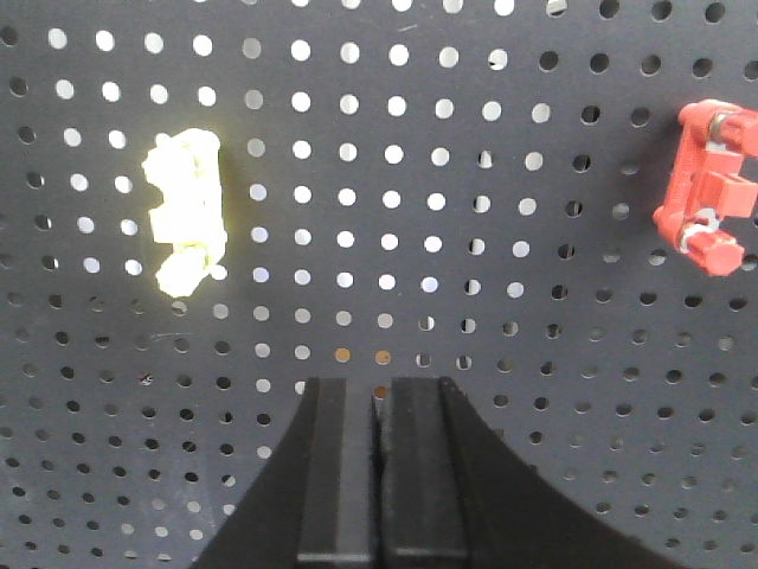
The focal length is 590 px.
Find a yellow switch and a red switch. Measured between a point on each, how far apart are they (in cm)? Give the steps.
Yellow switch: pixel (184, 213), depth ≈ 19.1 cm
Red switch: pixel (711, 183), depth ≈ 18.4 cm
Difference in the image plane ≈ 16.7 cm
Depth difference = 19.1 - 18.4 = 0.7 cm
Distance = √(difference in the image plane² + depth difference²) = √(16.7² + 0.7²) = 16.7 cm
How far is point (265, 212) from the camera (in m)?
0.217
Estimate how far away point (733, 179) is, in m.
0.179
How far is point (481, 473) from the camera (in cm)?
7.8
